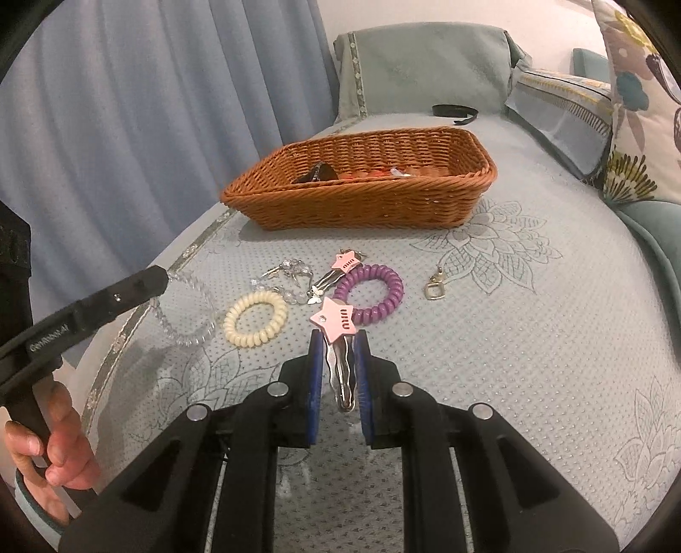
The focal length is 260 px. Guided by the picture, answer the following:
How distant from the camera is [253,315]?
8.22 inches

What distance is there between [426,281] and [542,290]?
98mm

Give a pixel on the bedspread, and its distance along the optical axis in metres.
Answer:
(511, 340), 0.140 metres

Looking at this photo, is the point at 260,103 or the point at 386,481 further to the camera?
the point at 260,103

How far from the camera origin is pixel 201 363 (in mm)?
181

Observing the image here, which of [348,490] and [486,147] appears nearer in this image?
[348,490]

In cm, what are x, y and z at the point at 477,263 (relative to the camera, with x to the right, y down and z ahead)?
(11.3, -1.0, 19.6)

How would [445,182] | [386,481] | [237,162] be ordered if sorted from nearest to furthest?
[386,481]
[445,182]
[237,162]

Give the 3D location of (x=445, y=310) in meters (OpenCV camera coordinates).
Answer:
(0.073, 0.024, 0.171)

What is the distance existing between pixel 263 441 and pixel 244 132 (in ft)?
2.50

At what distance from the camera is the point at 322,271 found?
0.760 ft

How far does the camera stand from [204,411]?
0.06 meters

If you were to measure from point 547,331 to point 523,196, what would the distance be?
0.677 feet

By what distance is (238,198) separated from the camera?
24.7 cm

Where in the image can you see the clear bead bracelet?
(187, 315)

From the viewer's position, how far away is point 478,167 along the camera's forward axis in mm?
209

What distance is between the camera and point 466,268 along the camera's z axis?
0.20 metres

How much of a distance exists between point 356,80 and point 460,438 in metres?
1.26

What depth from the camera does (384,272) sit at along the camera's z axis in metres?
0.20

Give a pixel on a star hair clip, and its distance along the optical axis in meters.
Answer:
(336, 326), 0.129 meters
